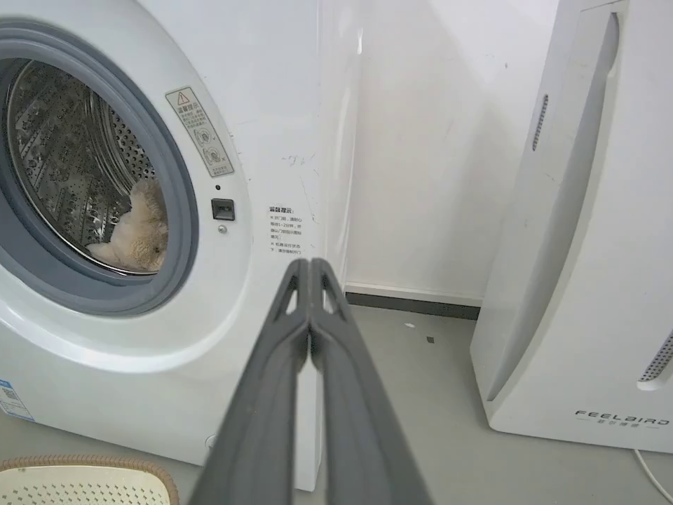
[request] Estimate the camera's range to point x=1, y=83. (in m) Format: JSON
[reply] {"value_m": 0.36}
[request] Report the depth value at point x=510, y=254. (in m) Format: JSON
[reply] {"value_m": 0.63}
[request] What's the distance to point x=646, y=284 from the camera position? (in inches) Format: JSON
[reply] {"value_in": 19}
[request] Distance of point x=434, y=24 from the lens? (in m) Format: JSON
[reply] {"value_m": 0.65}
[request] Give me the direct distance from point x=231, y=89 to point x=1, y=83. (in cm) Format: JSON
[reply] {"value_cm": 35}
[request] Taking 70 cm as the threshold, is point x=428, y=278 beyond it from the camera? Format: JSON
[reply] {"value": true}
